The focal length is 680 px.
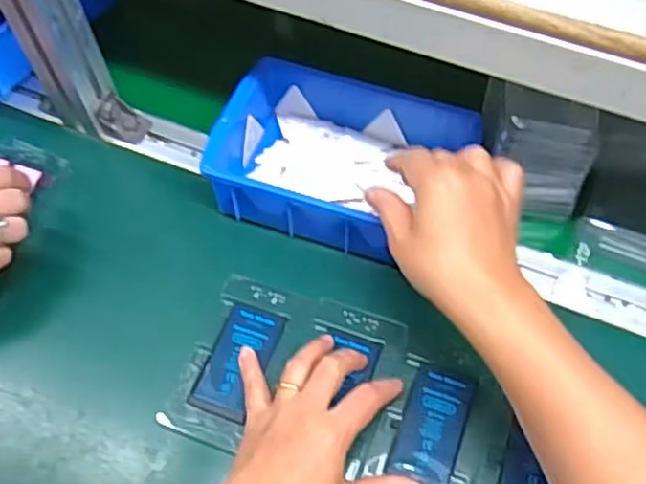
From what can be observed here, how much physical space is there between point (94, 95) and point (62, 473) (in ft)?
1.02

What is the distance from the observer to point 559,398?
376 millimetres

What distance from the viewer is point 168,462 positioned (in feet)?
1.60

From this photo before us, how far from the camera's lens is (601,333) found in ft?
1.74

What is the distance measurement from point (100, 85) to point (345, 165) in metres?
0.23

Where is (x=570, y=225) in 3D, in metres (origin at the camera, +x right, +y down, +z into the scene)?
(0.209, -0.014, 0.570)

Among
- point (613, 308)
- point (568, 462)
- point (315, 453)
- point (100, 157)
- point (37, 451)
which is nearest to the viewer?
point (568, 462)

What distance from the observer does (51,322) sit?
54.5cm

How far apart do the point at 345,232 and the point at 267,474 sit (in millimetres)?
193

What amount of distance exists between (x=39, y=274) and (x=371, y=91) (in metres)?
0.32

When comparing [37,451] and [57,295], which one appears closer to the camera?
[37,451]

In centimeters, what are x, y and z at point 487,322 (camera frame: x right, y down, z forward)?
(9.6, 4.7, 39.4)

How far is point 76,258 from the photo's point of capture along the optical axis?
0.58m

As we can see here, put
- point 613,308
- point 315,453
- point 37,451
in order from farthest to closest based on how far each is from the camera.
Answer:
1. point 613,308
2. point 37,451
3. point 315,453

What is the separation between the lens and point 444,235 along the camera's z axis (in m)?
0.41

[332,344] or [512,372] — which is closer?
[512,372]

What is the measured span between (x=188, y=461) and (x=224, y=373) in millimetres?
66

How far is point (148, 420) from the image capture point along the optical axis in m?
0.50

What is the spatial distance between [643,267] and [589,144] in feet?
0.38

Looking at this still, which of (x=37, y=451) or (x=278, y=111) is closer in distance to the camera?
(x=37, y=451)

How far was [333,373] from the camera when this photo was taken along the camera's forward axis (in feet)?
1.52

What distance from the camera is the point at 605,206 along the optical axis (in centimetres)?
58.7

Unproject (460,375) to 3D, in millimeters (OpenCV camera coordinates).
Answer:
(102, 98, 501)
